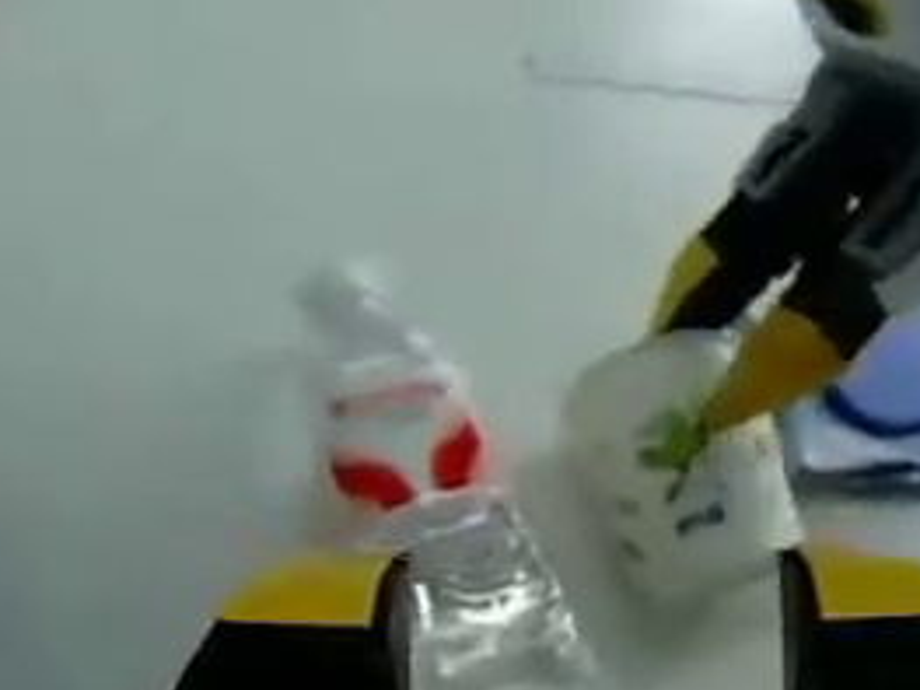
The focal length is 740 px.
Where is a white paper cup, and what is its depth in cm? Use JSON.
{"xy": [701, 527], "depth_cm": 22.2}
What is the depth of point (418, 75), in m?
0.48
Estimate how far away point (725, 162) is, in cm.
50.3
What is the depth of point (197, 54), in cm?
43.2
